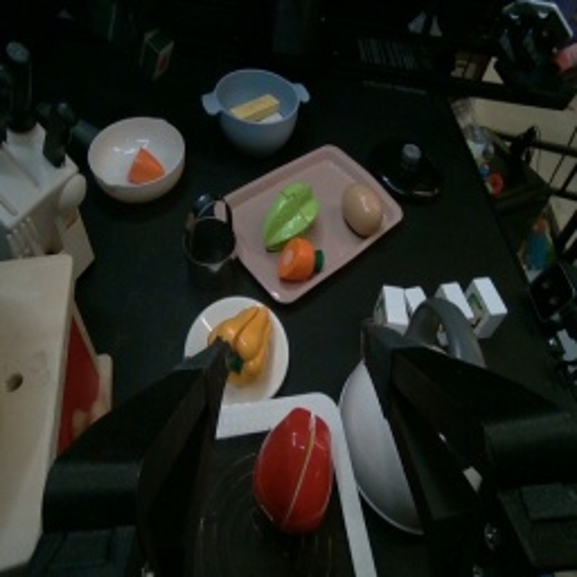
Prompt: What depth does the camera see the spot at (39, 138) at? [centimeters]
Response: Its depth is about 30.9cm.

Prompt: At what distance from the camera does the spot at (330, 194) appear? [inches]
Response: Maybe 20.4in.

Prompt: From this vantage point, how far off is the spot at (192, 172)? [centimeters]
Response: About 51.0cm.

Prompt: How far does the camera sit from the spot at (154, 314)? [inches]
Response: The spot at (154, 314) sits about 15.0in away.

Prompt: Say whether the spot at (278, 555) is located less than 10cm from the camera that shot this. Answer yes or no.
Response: no

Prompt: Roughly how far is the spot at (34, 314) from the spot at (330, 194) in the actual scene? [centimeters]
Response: About 38.6cm, straight-line.

